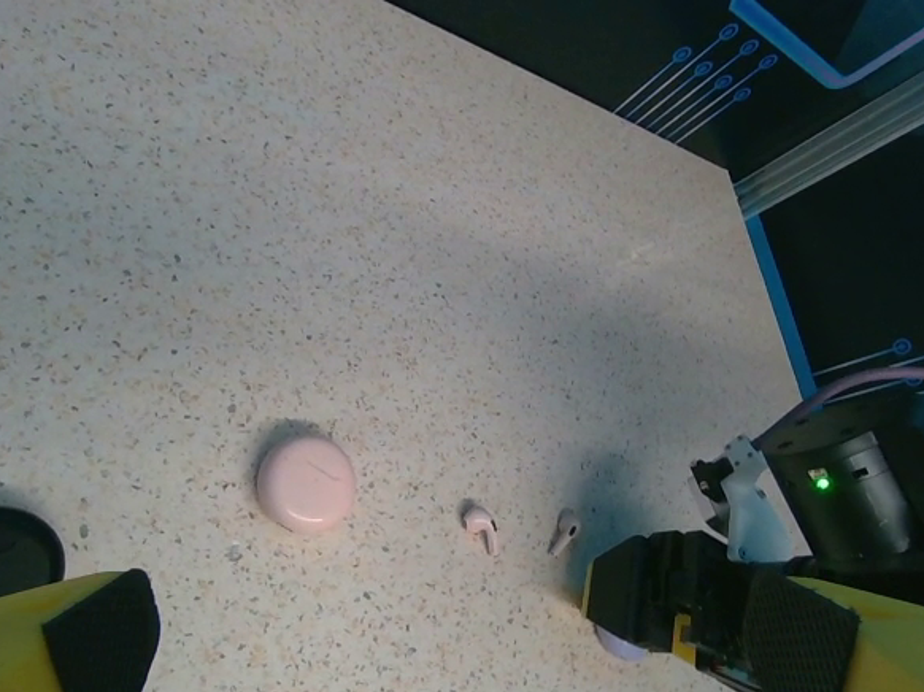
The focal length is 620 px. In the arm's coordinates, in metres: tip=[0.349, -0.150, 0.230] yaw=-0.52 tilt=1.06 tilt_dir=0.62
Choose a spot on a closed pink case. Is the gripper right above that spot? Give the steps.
Closed pink case: pixel (307, 481)
Spot straight below the gripper: (137, 644)
Error right in the picture ≈ 0.058 m
Error up in the picture ≈ 0.075 m
Picture right, in the arm's axes = (cos(yaw), sin(yaw)) = (cos(-0.52), sin(-0.52)) = (0.868, -0.497)
Picture up, in the arm's axes = (-sin(yaw), cos(yaw)) = (0.497, 0.868)
Move = error right · picture right + error up · picture up = 0.058 · (0.868, -0.497) + 0.075 · (0.497, 0.868) = (0.088, 0.036) m
Goal = tip + move = (0.349, -0.150) + (0.088, 0.036) = (0.437, -0.114) m
Distance to move = √(0.088² + 0.036²) = 0.095 m
Lined up (within 0.02 m)? 0.095 ≥ 0.02, so no
